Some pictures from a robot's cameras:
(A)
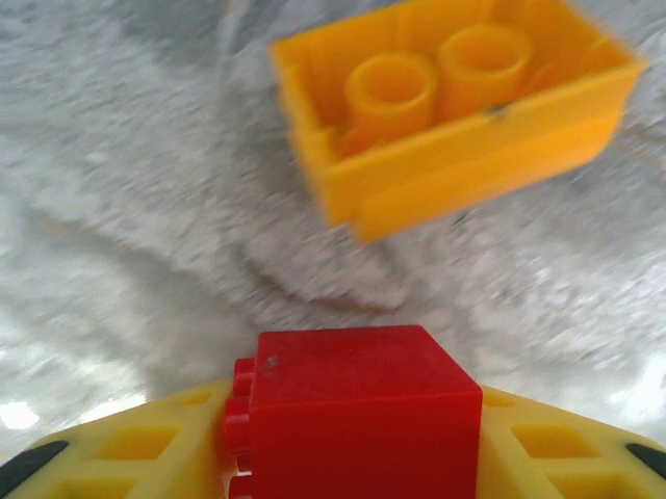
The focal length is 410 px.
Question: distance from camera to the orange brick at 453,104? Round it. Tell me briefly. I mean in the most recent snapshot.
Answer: It's roughly 0.07 meters from the lens.

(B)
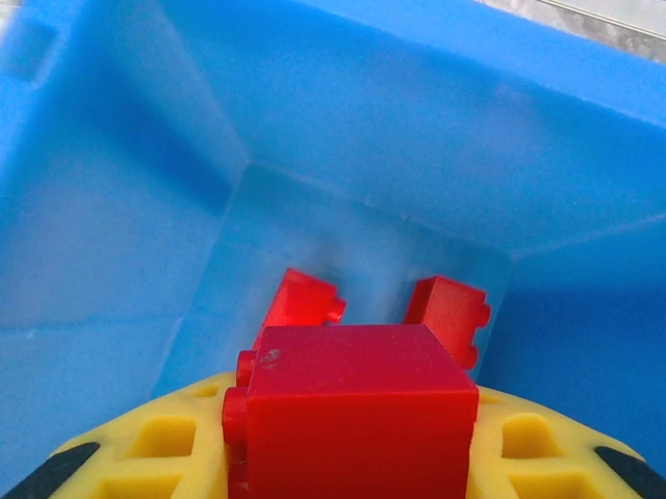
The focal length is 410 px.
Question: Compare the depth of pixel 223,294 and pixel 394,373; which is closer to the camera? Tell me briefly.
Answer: Closer: pixel 394,373

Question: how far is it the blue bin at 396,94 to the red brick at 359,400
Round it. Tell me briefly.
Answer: I'd say 0.07 meters.

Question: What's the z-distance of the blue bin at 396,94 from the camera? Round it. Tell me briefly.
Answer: 0.09 meters from the camera.

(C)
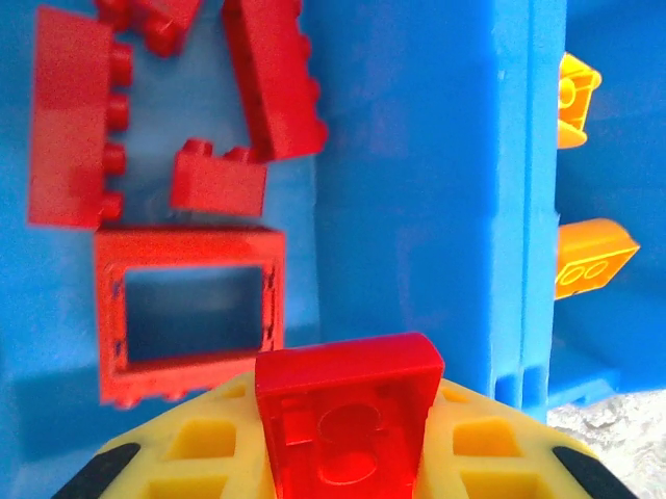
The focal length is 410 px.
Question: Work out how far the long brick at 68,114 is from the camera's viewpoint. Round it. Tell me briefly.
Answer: Approximately 0.12 meters.

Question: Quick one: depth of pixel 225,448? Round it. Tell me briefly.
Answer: I'd say 0.07 meters.

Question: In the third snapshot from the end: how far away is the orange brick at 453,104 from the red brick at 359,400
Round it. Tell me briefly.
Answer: About 0.05 meters, straight-line.

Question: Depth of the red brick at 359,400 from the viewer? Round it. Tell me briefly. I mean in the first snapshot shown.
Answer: 0.07 meters.

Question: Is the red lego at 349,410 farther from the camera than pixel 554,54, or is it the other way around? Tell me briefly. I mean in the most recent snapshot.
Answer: Pixel 554,54, by depth.

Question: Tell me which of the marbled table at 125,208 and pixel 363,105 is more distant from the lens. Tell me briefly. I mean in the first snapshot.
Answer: I think the marbled table at 125,208.

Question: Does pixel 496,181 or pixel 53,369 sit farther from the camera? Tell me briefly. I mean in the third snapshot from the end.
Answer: pixel 53,369

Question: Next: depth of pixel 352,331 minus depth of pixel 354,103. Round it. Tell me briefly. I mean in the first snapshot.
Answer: Looks like 0.03 meters.

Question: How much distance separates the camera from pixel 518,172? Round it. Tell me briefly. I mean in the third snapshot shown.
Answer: It's about 0.10 meters away.

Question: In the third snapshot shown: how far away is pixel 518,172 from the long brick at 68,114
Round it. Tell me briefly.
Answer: 0.13 meters

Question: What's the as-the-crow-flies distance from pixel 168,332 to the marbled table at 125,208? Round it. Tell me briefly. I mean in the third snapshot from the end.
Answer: The distance is about 0.03 meters.

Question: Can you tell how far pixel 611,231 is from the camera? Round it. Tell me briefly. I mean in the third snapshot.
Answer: The camera is 0.20 meters from pixel 611,231.

